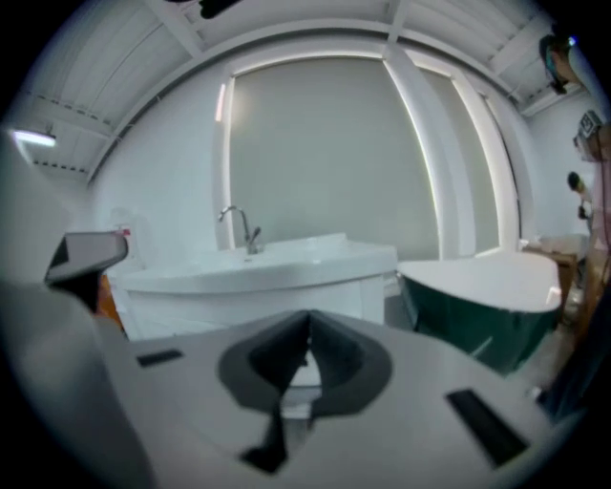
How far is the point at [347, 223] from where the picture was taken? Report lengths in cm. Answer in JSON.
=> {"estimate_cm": 93}
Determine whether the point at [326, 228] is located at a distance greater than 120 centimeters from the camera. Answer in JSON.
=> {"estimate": false}
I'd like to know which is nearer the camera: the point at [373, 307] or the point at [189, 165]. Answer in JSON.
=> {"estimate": "point at [373, 307]"}
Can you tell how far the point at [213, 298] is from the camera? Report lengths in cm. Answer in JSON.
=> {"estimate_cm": 32}
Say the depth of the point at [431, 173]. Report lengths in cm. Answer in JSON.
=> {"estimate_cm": 84}
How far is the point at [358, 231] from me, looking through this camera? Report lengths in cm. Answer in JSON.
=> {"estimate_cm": 93}
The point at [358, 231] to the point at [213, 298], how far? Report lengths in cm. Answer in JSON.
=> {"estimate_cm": 88}
